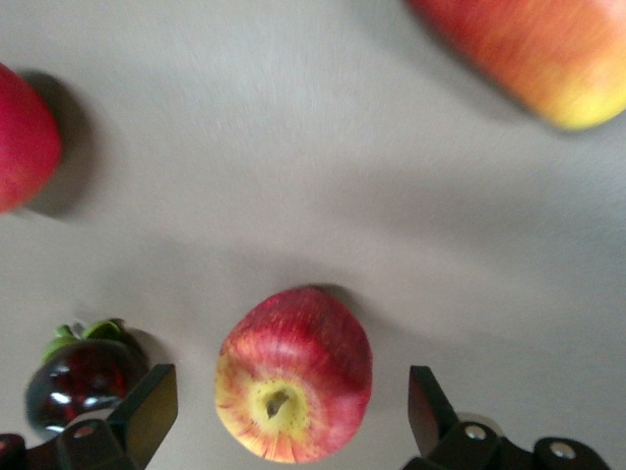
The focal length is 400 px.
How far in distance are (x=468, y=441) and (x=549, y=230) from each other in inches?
4.62

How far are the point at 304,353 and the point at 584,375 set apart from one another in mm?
144

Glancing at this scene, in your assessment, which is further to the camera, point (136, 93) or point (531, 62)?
point (136, 93)

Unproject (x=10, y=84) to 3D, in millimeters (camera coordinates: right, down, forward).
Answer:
(-137, -68, 179)

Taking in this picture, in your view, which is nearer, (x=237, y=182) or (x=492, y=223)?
(x=492, y=223)

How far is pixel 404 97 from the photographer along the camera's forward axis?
17.8 cm

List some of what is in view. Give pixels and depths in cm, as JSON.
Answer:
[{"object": "red-yellow mango", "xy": [537, 47], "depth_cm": 13.0}, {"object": "larger pinkish-red fruit", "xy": [15, 136], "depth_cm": 17.8}, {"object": "red apple", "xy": [294, 373], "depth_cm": 15.0}]

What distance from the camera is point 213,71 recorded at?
0.19 meters

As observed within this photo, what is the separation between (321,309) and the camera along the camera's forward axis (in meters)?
0.17

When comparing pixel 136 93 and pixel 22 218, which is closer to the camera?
pixel 136 93

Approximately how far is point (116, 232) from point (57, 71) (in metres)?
0.09

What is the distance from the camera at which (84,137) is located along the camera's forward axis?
0.704 feet

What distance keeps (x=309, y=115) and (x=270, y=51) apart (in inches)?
1.36

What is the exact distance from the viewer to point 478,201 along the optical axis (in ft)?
0.60

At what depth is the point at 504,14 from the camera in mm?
127

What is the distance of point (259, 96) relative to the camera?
0.19m

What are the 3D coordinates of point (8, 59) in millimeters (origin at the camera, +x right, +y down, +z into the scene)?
(-163, -94, 213)

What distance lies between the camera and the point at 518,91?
5.88 inches
